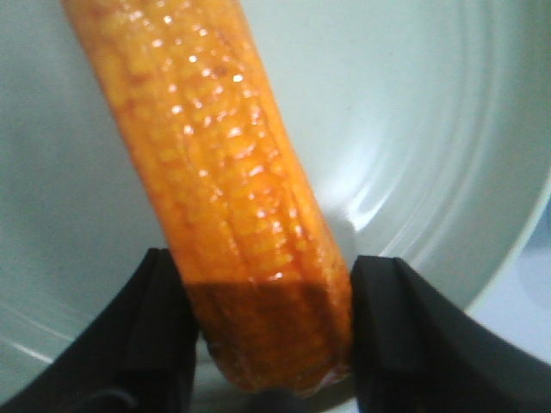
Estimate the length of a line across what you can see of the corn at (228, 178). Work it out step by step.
Physical size ≈ 3.1 cm
Edges: (155, 210), (293, 151)
Apparent size = √((293 - 155)² + (210 - 151)²) = 150 px
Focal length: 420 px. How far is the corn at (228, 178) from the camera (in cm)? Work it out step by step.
Depth = focal length × physical size / apparent size = 420 × 3.1 / 150 = 8.7 cm
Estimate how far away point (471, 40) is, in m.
0.125
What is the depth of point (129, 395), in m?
0.073
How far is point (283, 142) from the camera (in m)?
0.089
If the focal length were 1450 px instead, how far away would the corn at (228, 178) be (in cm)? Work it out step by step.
Depth = focal length × physical size / apparent size = 1450 × 3.1 / 150 = 30.0 cm
